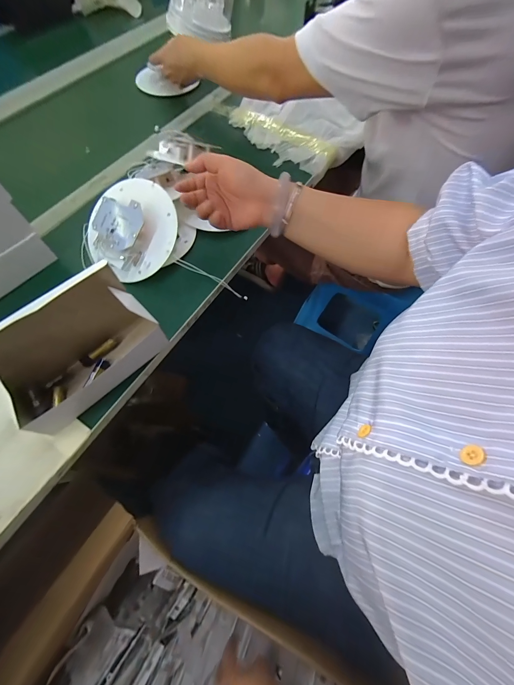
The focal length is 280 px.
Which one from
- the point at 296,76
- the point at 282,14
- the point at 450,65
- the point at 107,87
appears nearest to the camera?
the point at 450,65

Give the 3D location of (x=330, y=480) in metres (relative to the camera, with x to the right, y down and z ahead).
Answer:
(0.083, 0.154, 0.311)

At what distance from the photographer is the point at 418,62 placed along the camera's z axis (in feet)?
1.158

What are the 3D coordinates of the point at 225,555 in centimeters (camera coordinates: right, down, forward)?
(-4.4, 29.1, 38.1)

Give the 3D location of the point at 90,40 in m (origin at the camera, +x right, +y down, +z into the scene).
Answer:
(-0.493, -0.897, 0.825)

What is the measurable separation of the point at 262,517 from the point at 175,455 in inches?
17.28

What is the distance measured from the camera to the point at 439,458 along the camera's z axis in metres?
0.173

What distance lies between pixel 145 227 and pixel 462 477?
449 millimetres

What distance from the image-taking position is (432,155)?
444 mm

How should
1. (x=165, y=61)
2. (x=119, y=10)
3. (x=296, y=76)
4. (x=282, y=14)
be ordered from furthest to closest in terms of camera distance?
1. (x=282, y=14)
2. (x=119, y=10)
3. (x=165, y=61)
4. (x=296, y=76)

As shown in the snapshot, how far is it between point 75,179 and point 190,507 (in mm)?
909

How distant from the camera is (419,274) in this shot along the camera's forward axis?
0.312m

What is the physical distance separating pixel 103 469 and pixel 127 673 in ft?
1.176

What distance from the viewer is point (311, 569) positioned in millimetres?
368

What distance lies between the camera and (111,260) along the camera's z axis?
40.0 centimetres

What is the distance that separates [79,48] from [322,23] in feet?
2.891

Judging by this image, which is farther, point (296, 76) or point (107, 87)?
point (107, 87)

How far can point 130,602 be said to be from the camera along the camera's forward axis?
511 mm

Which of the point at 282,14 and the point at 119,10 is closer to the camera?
the point at 119,10

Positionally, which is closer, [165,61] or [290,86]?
[290,86]

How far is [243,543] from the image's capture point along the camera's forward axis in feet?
1.266

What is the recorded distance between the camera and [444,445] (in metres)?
0.177

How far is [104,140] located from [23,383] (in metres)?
0.803
